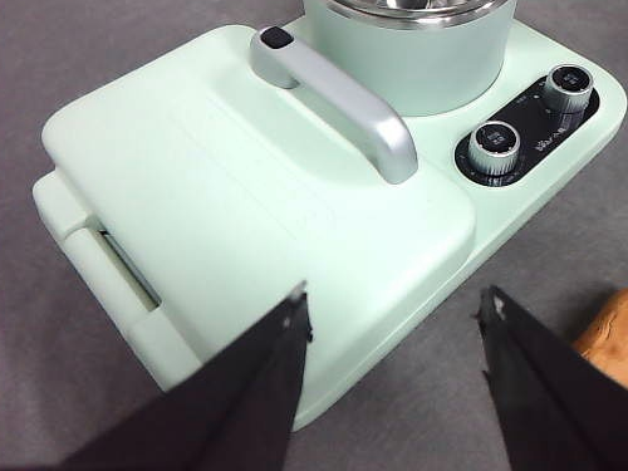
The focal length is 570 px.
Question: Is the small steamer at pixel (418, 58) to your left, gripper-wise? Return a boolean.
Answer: false

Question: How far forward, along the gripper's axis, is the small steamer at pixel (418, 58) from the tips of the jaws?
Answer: 270 millimeters

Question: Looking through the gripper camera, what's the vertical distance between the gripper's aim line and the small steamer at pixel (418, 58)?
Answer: up by 9 millimeters

